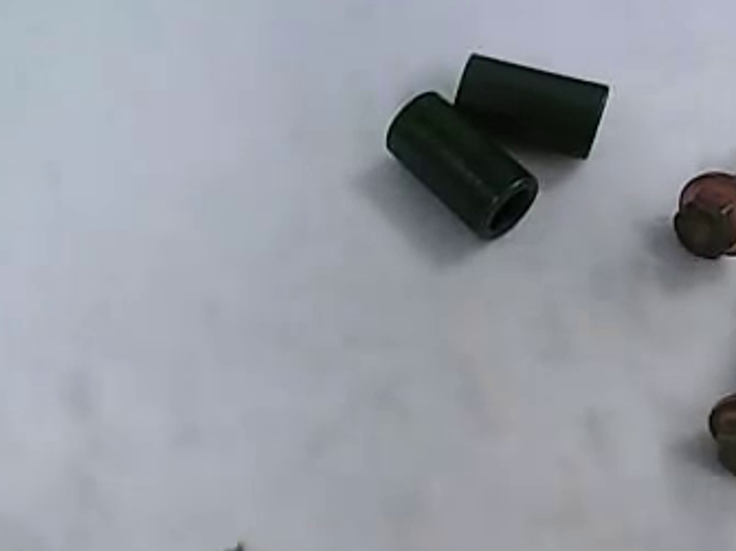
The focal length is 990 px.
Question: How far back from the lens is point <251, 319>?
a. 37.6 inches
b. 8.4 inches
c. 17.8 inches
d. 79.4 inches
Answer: b. 8.4 inches

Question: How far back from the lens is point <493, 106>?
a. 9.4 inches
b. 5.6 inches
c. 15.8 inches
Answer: a. 9.4 inches

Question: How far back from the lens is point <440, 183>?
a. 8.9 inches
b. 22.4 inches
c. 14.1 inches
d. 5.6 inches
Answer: a. 8.9 inches

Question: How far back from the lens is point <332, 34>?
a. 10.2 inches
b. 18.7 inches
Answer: a. 10.2 inches

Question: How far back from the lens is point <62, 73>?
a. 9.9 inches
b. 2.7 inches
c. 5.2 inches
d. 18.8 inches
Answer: a. 9.9 inches

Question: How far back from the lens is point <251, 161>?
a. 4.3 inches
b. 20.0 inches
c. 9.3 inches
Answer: c. 9.3 inches

